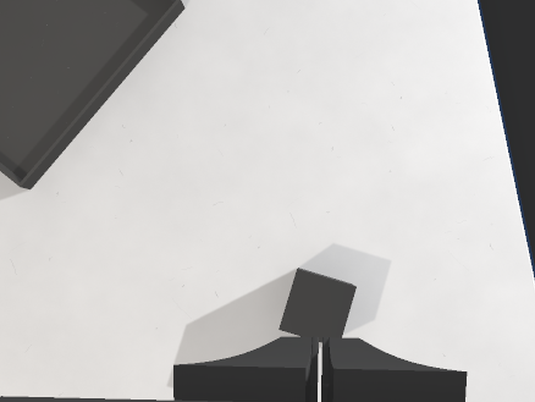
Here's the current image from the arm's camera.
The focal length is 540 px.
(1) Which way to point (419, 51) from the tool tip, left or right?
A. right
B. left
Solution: A
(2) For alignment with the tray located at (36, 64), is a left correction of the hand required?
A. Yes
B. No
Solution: A
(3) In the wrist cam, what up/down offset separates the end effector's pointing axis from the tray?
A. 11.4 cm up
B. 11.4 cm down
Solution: A
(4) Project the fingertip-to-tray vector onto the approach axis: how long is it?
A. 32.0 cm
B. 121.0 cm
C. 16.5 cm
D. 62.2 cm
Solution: A
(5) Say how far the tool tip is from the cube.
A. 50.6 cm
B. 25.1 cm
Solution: B
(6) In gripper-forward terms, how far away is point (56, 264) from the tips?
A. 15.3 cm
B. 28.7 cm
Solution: B
